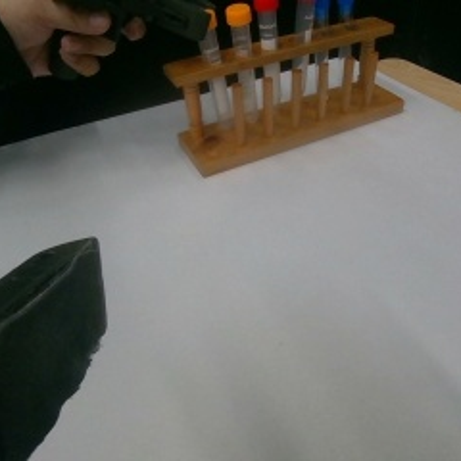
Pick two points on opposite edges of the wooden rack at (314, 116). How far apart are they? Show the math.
Actual size ≈ 8.8 cm
Edge pixels: (278, 51), (300, 144)
Size in the image = √((300 − 278)² + (144 − 51)²) = 96 px
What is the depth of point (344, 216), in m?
0.34
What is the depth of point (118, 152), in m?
0.42
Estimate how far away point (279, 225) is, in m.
0.33
